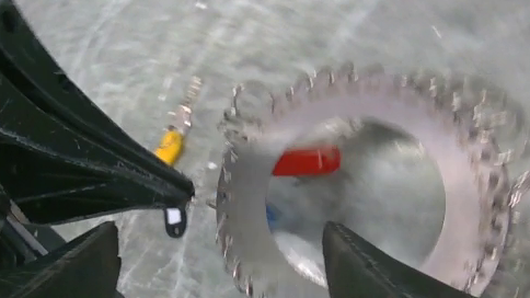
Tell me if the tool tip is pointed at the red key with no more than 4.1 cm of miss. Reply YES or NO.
NO
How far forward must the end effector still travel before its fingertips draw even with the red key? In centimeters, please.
8.8 cm
